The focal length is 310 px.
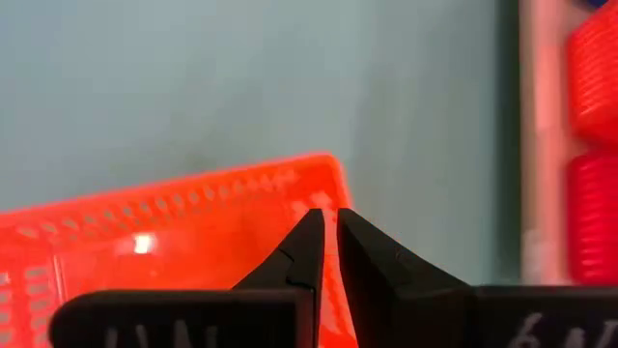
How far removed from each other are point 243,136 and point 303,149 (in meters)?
0.039

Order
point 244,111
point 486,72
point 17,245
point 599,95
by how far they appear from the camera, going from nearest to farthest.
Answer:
1. point 17,245
2. point 244,111
3. point 599,95
4. point 486,72

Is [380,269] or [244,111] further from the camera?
[244,111]

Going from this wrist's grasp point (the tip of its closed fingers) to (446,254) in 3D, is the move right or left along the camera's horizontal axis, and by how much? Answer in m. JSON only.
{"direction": "right", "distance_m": 0.091}

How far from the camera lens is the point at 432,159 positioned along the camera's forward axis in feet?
0.789

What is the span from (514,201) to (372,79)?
157 millimetres

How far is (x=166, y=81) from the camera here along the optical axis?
0.613ft

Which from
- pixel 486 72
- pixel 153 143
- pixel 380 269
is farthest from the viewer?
pixel 486 72

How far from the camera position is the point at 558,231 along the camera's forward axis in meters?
0.209

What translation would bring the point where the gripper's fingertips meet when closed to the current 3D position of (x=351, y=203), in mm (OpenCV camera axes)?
(19, 1, 101)

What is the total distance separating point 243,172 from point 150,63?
8.8cm

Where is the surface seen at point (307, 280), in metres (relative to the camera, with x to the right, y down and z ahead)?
(0.000, 0.021, 0.062)

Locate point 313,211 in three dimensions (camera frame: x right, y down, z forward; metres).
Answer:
(0.002, 0.012, 0.103)

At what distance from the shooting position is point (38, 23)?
0.559 feet

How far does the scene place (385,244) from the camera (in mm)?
77

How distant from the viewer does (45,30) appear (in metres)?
0.171

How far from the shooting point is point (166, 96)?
0.185 m

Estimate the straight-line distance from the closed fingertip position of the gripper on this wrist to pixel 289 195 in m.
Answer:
0.074

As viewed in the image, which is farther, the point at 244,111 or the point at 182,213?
the point at 244,111

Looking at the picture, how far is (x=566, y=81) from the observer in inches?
9.69

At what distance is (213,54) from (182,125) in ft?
0.170

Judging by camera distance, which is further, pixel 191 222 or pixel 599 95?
pixel 599 95

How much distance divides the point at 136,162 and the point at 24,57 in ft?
0.258

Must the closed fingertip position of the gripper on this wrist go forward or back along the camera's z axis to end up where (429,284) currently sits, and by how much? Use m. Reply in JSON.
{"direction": "back", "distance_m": 0.051}

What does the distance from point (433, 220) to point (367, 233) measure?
165 millimetres

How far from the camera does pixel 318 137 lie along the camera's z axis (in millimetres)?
212

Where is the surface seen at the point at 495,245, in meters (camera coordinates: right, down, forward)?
(0.147, 0.055, 0.244)
